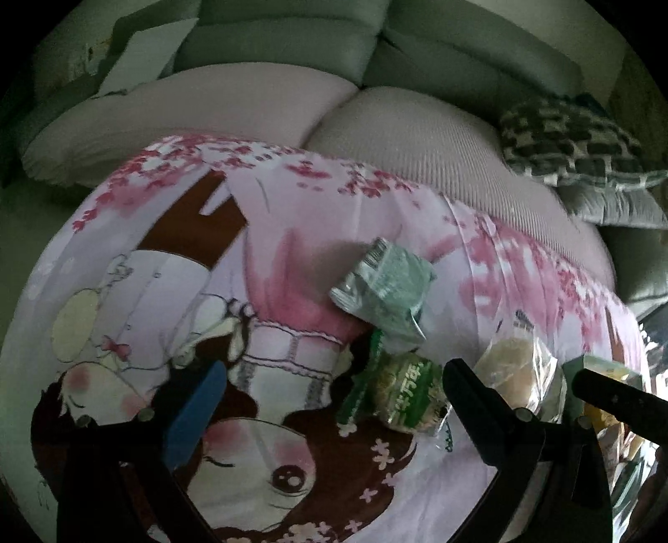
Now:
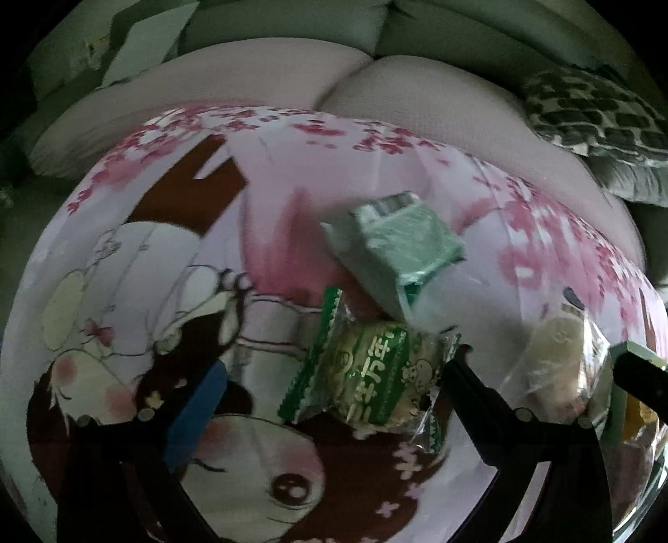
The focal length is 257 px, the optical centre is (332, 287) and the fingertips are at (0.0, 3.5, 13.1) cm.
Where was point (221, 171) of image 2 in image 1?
[223, 209]
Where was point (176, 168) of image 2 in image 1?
[181, 201]
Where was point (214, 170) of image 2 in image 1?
[217, 207]
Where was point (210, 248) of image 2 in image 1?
[218, 280]
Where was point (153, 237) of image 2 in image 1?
[165, 266]
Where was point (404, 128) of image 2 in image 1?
[383, 170]
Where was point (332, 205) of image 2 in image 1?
[321, 246]
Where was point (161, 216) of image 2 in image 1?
[171, 248]
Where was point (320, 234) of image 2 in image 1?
[311, 271]
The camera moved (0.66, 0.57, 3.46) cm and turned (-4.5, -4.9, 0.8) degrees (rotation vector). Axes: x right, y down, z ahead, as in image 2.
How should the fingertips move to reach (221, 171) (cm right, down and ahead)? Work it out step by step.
Match in image 1: (223, 209)
Lens distortion: too large to triangulate
Estimated depth ≈ 16.8 cm
Right of the camera ≈ -8.5 cm
Down from the camera ≈ -8.8 cm
From the fingertips = (right, down, depth) − fingertips = (-8.5, -8.8, 16.8) − (0.0, 3.5, 13.1) = (-8.5, -12.3, 3.7) cm
Would closing now pinch that exact spot? no
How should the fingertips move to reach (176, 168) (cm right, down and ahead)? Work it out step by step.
Match in image 1: (181, 201)
Lens distortion: too large to triangulate
Estimated depth ≈ 16.7 cm
Right of the camera ≈ -13.0 cm
Down from the camera ≈ -9.9 cm
From the fingertips = (right, down, depth) − fingertips = (-13.0, -9.9, 16.7) − (0.0, 3.5, 13.1) = (-13.0, -13.4, 3.6) cm
Would closing now pinch that exact spot? no
